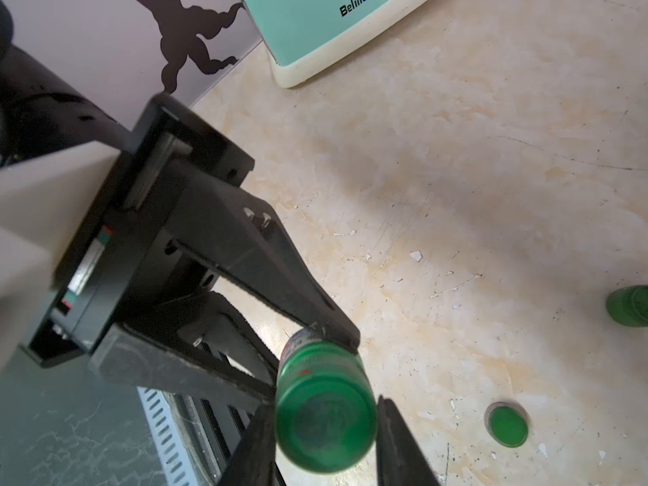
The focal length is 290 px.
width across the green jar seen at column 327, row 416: 31 millimeters
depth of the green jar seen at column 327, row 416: 92 millimeters
